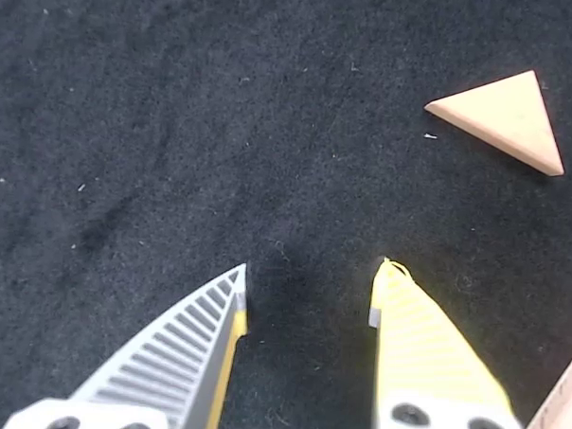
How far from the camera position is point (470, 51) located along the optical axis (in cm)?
14.5

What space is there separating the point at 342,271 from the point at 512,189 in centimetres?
6.3

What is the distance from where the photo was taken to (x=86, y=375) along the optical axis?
0.138m

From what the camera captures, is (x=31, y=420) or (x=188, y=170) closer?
(x=31, y=420)

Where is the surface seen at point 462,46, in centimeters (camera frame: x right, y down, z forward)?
(5.8, -5.6, 14.5)

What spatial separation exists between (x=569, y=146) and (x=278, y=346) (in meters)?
0.118

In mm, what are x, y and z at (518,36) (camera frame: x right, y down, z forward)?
(77, -59, 146)

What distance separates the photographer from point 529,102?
13.9 cm

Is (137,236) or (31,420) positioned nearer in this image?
(31,420)

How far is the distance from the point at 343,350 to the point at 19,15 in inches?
5.95

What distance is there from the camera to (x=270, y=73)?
0.141 m

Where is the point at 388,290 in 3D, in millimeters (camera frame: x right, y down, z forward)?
(29, 21, 122)

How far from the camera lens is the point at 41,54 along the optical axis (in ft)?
0.447

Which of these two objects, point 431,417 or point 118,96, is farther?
point 118,96

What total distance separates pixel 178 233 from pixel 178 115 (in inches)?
1.52

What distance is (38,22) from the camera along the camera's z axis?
0.136 metres

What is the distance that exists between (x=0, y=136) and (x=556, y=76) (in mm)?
184

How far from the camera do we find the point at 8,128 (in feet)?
0.445

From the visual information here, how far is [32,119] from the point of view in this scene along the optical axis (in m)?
0.136

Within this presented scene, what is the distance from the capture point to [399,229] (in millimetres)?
144

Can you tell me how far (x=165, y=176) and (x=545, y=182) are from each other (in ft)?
0.414
